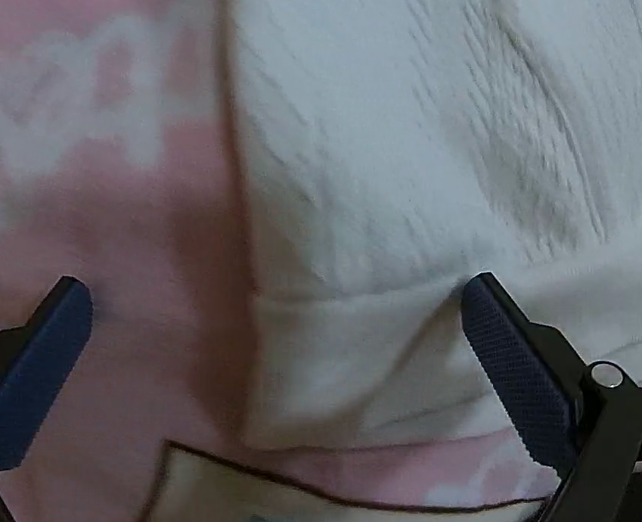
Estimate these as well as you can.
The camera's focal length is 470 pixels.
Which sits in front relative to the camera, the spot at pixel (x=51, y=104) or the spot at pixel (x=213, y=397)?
spot at pixel (x=51, y=104)

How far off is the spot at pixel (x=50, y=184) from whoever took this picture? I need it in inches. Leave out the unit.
4.4

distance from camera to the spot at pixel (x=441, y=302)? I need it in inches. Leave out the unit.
5.1

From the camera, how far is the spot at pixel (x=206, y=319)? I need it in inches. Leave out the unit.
5.0

